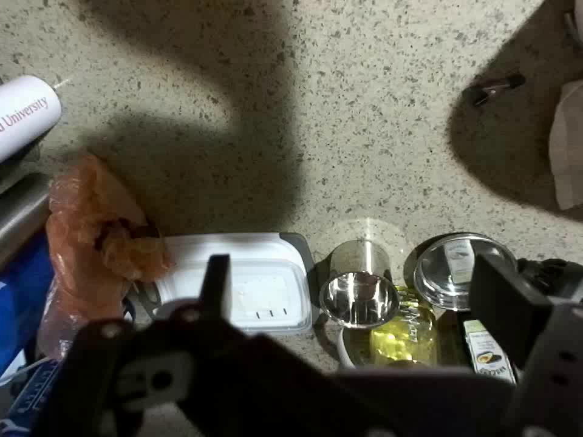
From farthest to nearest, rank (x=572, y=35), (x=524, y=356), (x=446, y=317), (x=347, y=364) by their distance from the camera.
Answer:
(x=446, y=317) > (x=347, y=364) > (x=572, y=35) > (x=524, y=356)

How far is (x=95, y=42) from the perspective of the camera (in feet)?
1.73

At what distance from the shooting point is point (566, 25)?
46.9cm

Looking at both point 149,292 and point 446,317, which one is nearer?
point 446,317

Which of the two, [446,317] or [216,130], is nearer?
[216,130]

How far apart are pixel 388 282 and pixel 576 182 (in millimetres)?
244

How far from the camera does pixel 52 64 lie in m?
0.55

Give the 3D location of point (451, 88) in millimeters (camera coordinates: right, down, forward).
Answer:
(179, -146, 513)

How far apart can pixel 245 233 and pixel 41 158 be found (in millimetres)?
320

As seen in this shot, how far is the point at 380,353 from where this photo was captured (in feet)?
2.06

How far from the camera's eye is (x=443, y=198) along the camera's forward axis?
59.4cm

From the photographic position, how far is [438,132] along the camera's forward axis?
0.54 meters

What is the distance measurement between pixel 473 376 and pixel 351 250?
553 millimetres

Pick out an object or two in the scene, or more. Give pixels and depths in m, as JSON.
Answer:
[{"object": "small black clip", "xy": [494, 89], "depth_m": 0.493}]

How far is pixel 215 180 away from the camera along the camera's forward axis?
0.62 metres

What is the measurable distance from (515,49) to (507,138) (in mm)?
101

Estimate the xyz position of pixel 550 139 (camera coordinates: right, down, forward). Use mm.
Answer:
(285, -87, 510)

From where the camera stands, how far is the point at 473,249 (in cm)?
61.5
